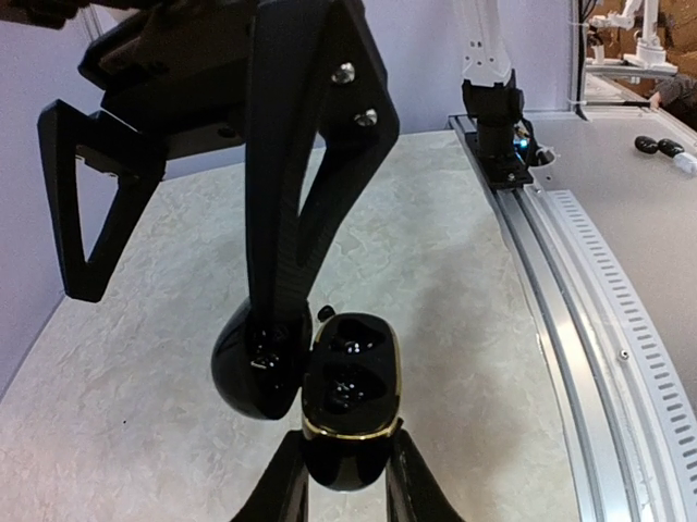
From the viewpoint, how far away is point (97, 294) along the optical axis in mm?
125

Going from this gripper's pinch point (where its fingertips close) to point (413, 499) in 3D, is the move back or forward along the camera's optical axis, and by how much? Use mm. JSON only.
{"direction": "back", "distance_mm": 31}

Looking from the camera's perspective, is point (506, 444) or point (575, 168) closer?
point (506, 444)

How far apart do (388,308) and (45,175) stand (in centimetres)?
32.2

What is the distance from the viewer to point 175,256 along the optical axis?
542 millimetres

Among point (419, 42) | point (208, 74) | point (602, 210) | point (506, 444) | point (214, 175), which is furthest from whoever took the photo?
point (214, 175)

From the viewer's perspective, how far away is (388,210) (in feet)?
1.679

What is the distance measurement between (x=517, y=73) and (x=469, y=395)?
67.0 cm

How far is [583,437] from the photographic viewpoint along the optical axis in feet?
0.735

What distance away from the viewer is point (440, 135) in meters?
0.676

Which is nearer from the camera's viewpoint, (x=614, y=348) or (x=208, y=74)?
(x=208, y=74)

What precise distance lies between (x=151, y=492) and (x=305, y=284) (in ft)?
1.016

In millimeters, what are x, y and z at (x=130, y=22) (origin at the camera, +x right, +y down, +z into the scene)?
(-78, -85, 100)

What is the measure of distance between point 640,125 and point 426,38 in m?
0.500

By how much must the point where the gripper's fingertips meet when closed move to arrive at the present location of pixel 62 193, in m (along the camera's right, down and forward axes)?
(-0.106, -0.076, 0.017)

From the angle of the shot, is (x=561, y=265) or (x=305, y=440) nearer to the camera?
(x=305, y=440)

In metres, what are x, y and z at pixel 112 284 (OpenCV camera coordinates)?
(-0.378, 0.046, 0.521)

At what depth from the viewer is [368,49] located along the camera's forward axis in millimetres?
85

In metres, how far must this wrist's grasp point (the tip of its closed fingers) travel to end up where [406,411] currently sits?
0.212

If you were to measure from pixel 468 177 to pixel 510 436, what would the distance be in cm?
39.6

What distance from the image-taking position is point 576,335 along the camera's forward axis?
0.296 m

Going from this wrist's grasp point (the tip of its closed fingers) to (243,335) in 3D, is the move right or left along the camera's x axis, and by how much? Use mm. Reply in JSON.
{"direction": "left", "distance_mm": 23}

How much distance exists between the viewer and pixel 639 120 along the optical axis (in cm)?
60.8

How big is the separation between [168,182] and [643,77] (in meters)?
1.462

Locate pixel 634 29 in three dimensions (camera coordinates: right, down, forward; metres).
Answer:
(0.988, -0.775, 0.834)

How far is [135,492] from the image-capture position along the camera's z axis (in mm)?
256

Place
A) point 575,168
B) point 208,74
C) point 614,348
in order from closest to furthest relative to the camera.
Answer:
point 208,74, point 614,348, point 575,168
